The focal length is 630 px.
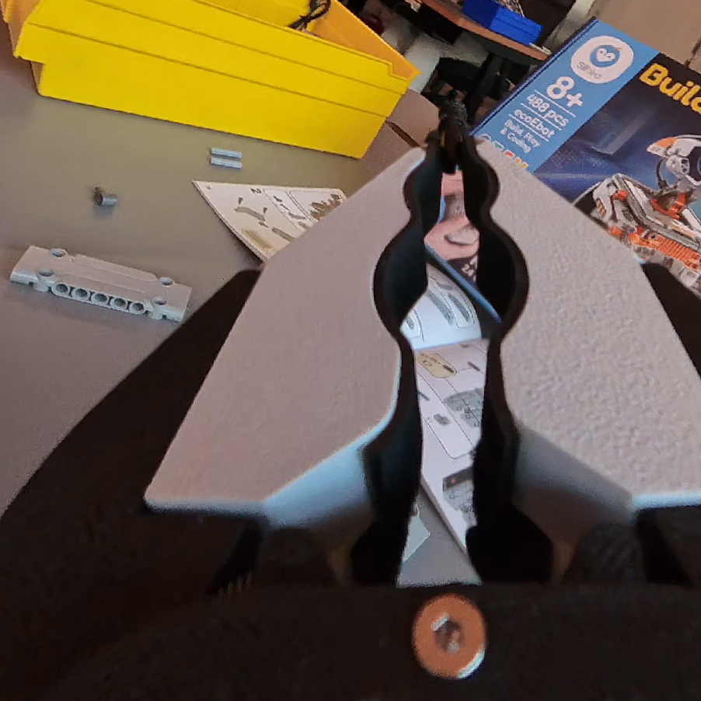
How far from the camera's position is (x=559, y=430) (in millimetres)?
72

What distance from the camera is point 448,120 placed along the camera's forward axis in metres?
0.132

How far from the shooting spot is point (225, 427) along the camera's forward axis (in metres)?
0.079

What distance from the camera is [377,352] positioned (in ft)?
0.275

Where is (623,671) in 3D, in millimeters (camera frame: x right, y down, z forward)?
(22, 24, 52)

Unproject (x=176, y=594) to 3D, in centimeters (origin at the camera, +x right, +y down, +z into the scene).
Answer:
(-1.4, 2.0, 6.7)

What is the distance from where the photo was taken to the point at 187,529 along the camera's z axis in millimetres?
72

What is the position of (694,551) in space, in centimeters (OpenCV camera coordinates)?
(3.3, 1.9, 6.1)

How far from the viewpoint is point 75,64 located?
42.1 cm

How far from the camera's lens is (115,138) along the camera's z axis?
1.421 feet

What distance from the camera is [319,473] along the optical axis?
2.87 inches

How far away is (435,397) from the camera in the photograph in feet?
1.120
